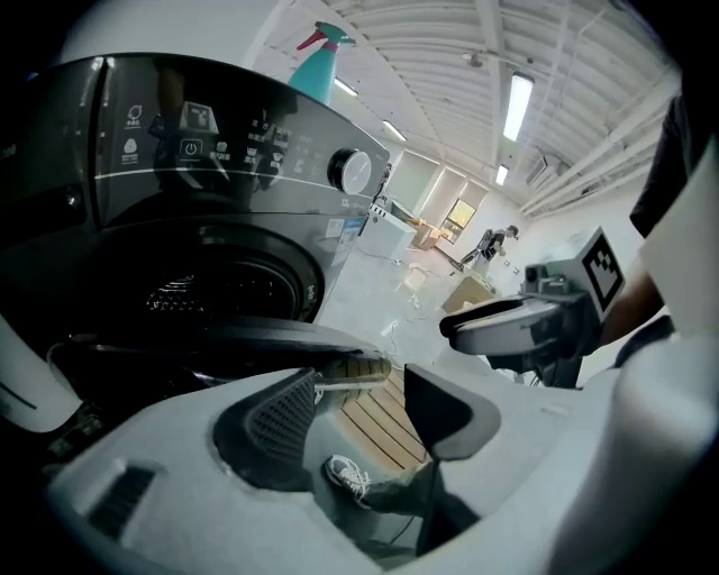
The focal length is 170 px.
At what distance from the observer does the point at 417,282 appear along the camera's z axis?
272.5 centimetres

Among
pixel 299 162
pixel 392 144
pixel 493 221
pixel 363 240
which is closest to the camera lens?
pixel 299 162

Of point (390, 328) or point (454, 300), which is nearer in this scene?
point (390, 328)

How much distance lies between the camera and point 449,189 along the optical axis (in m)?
4.460

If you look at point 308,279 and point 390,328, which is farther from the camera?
point 390,328

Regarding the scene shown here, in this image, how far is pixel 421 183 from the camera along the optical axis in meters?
4.720

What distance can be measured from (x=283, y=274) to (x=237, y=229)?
0.406 ft

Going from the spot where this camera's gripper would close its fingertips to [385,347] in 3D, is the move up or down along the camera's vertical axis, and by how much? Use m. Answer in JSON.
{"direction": "down", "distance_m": 0.502}

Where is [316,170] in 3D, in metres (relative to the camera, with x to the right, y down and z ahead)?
(-0.052, -0.139, 0.183)

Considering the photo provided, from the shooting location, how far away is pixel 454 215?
15.031ft

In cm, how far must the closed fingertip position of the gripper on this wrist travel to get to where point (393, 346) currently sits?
146.9

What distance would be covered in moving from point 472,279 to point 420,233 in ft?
7.643

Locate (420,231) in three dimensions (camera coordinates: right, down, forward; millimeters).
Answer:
(1567, -1316, 4082)

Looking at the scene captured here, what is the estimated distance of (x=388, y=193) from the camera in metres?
5.273

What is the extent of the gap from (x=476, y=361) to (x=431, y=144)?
533.8cm

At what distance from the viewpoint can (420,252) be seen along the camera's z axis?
418.1 centimetres

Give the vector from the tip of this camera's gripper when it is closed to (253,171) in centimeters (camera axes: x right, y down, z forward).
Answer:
(-11.0, -16.2, 2.1)

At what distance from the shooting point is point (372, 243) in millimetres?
2901

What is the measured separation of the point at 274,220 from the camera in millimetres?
187

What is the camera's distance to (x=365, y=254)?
2.686 meters

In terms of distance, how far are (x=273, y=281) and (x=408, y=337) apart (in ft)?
5.216

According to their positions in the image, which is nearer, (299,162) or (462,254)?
(299,162)

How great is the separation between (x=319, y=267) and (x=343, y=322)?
1.166 m

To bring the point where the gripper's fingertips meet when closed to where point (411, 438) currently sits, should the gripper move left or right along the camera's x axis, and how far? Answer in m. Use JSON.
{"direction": "right", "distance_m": 0.282}

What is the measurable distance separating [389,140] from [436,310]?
5761 mm

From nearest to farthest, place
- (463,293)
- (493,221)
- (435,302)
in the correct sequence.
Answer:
(463,293), (435,302), (493,221)

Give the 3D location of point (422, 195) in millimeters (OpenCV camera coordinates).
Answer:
(1994, -2738, 4782)
